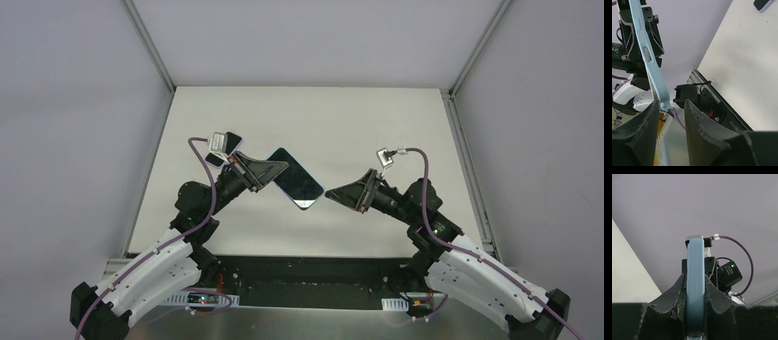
end effector advance needed to reach the case at (x=646, y=55) - 4 centimetres.
the case at (x=646, y=55) lateral side relative to the gripper - Left.
